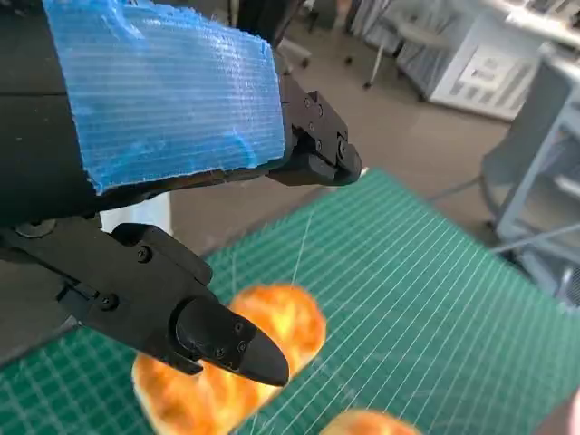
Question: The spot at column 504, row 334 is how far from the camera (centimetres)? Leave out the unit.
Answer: 31.8

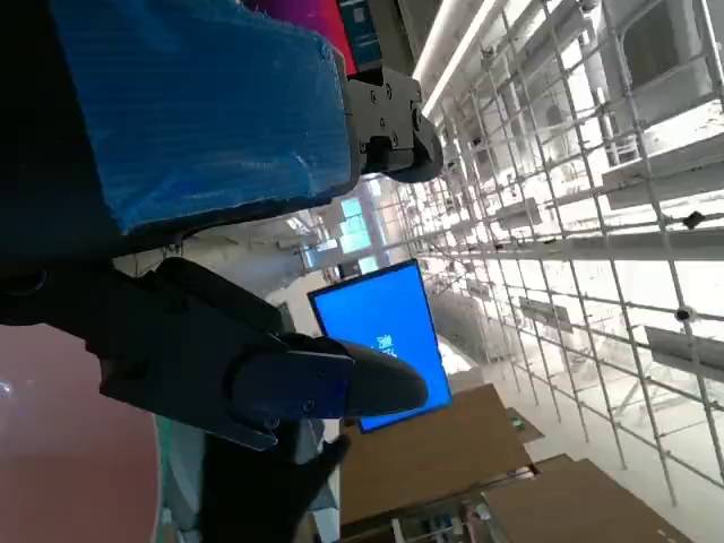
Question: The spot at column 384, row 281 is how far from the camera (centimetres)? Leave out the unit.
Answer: 142.2

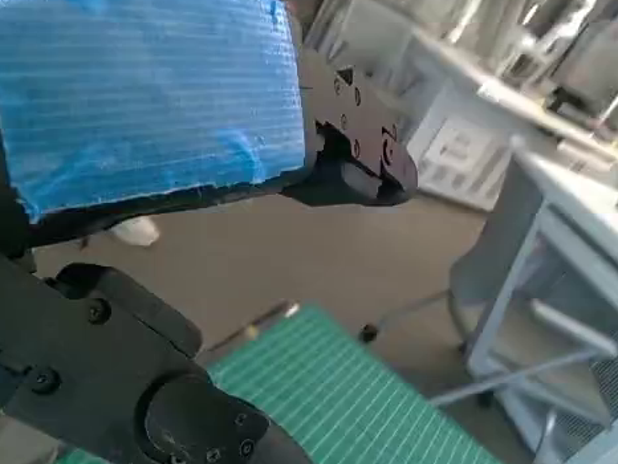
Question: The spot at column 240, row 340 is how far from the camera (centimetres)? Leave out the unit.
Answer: 41.6

